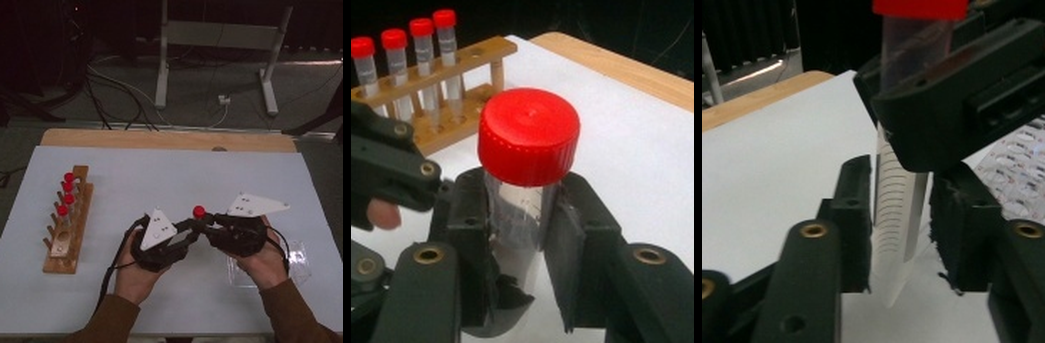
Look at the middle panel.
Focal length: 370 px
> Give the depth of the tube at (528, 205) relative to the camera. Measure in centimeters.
8.0 cm.
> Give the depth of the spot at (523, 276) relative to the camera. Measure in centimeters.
9.8 cm.
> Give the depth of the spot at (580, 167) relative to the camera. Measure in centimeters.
37.3 cm.
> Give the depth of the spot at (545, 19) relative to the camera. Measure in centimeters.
159.0 cm.
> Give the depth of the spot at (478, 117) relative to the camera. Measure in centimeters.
41.8 cm.
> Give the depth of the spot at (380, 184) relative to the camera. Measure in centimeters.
13.7 cm.
